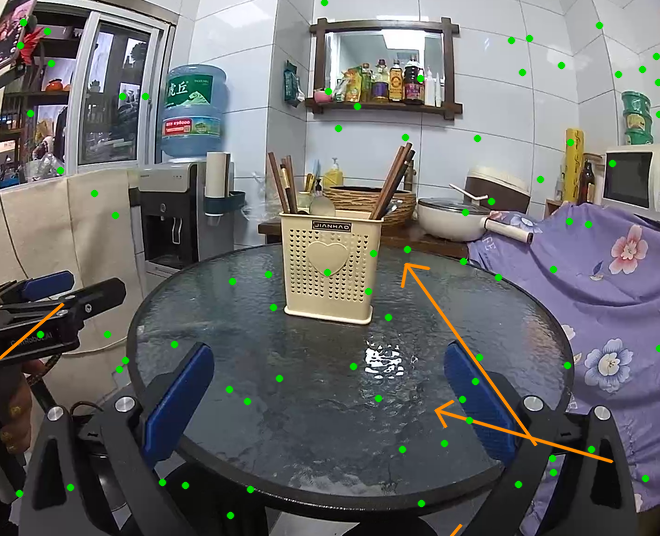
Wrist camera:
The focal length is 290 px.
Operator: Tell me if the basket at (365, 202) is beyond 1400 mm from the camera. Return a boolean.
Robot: False
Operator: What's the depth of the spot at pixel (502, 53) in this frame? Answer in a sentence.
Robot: The spot at pixel (502, 53) sits about 946 mm away.
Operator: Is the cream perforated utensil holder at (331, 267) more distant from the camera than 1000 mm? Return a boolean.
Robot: False
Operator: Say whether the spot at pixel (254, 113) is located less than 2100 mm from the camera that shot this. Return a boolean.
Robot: True
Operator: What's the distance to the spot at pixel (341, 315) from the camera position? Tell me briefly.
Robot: Close to 426 mm.
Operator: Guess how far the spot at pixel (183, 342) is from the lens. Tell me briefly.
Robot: About 345 mm.
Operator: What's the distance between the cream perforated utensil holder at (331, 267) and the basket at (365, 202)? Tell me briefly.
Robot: Roughly 647 mm.
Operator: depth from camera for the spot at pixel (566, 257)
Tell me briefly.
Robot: 689 mm or so.
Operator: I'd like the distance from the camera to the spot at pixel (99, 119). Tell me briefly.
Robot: 774 mm from the camera.
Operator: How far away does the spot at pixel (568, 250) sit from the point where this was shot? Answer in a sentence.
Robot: That's 722 mm.
